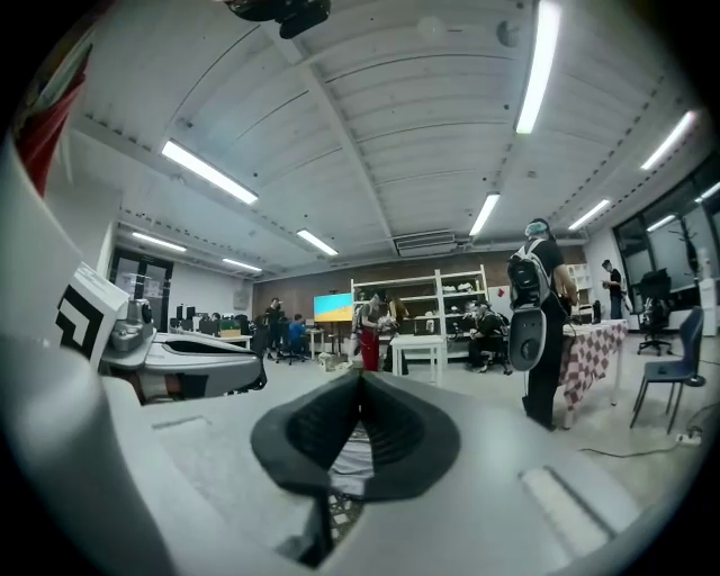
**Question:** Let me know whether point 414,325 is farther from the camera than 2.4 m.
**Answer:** Yes.

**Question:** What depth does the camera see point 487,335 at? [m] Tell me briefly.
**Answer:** Approximately 2.48 m.

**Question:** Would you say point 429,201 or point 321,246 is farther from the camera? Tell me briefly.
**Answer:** I think point 321,246.

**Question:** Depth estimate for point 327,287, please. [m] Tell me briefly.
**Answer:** Roughly 5.01 m.

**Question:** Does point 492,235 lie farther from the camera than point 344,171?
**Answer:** Yes.

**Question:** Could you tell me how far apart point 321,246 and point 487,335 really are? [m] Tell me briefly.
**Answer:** They're about 3.59 m apart.

